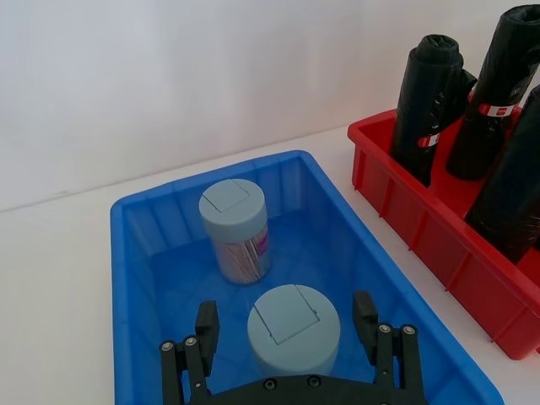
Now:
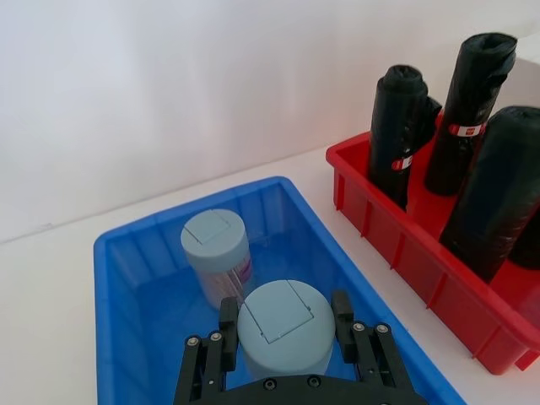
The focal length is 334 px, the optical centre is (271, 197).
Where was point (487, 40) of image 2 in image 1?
[529, 12]
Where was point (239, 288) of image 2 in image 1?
[255, 260]
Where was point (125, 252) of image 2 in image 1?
[141, 219]
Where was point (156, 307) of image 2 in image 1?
[170, 276]
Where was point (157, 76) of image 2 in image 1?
[178, 43]
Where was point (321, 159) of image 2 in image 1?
[341, 137]
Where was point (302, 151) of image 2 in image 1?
[321, 130]
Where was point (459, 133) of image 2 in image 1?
[489, 113]
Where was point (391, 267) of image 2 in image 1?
[409, 249]
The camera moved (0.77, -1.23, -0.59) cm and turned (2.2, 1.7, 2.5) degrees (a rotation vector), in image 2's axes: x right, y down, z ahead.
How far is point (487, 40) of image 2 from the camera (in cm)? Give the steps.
Match in image 1: (529, 12)
Lens distortion: small
Corrected for the turn = (529, 12) rotated by (-2.2, -1.7, -2.5) degrees = (501, 22)
Disparity in y = 22 − 40 = -18 px
Pixels from centre = 22 − 197 = -175 px
Depth = (focal length × move down − pixels from centre × move ahead) / disparity = (334 × (-1.23) − (-175) × (-0.59)) / (-18) = (-410.82 − 103.25) / (-18) = -514.07 / (-18) = 28.6 cm
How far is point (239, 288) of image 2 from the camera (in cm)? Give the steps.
Match in image 1: (255, 260)
Lens distortion: small
Corrected for the turn = (255, 260) rotated by (-2.2, -1.7, -2.5) degrees = (248, 274)
Disparity in y = 274 − 288 = -14 px
Pixels from centre = 274 − 197 = 77 px
Depth = (focal length × move down − pixels from centre × move ahead) / disparity = (334 × (-1.23) − 77 × (-0.59)) / (-14) = (-410.82 − (-45.43)) / (-14) = -365.39 / (-14) = 26.1 cm
